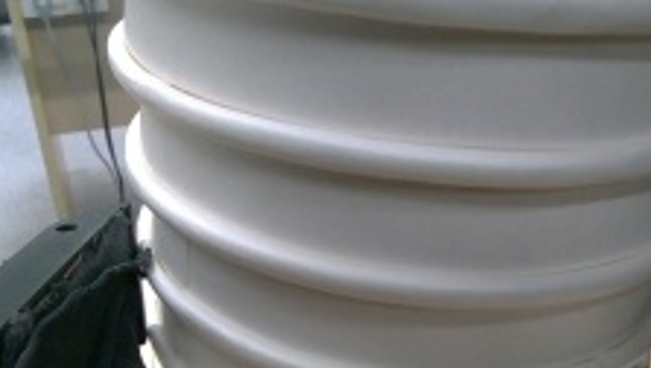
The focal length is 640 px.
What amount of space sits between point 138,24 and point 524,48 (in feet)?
0.130

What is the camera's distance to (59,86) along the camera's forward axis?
1.426 m

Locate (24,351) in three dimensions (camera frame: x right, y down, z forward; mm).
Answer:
(-32, 18, 67)

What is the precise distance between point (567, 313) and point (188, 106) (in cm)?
4.4

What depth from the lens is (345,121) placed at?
0.056m

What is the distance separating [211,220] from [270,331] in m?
0.014

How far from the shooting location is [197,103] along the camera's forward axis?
6.2cm

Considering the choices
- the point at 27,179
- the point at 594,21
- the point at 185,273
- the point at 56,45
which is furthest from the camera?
the point at 27,179

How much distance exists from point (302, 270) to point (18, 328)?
1.25 inches

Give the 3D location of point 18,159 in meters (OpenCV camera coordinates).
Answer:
(-1.027, -0.080, 2.164)

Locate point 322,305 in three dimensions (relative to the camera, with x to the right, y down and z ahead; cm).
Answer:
(0.0, 1.2, 6.4)

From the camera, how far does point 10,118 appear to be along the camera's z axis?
2.486 m

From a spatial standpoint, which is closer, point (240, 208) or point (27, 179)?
point (240, 208)

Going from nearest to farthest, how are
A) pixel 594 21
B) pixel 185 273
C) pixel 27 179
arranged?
1. pixel 594 21
2. pixel 185 273
3. pixel 27 179

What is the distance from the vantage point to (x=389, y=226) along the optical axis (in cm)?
5.8

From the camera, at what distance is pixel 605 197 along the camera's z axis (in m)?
0.059

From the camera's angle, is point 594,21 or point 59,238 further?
point 59,238

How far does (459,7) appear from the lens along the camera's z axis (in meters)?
0.049

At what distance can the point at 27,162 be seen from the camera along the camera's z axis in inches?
84.04

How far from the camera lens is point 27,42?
1.365 meters

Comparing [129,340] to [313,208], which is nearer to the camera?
[313,208]

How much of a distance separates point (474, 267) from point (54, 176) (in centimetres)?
161.8

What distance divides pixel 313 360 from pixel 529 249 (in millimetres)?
25
